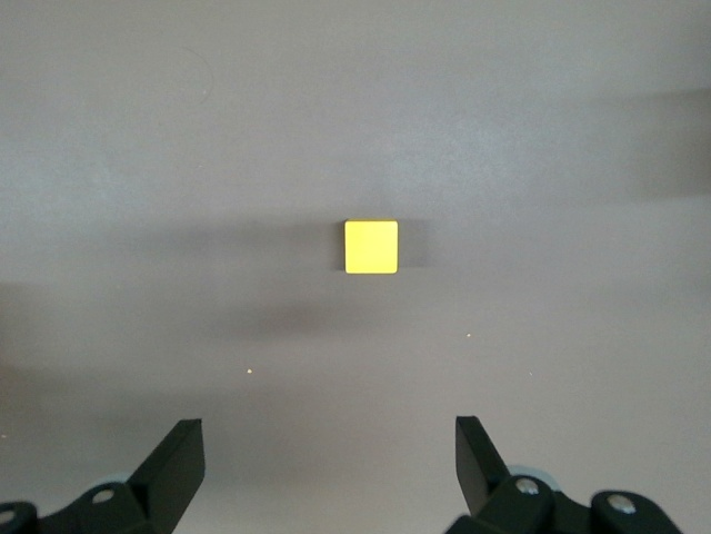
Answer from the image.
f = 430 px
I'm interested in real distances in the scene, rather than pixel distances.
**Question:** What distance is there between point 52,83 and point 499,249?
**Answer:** About 49.5 cm.

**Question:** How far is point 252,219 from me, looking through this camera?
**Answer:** About 45.6 cm.

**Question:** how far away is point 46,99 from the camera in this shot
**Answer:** About 44.4 cm.

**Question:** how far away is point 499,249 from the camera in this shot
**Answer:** About 44.9 cm.

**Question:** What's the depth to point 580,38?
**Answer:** About 41.0 cm.

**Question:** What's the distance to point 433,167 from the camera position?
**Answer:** About 43.8 cm.

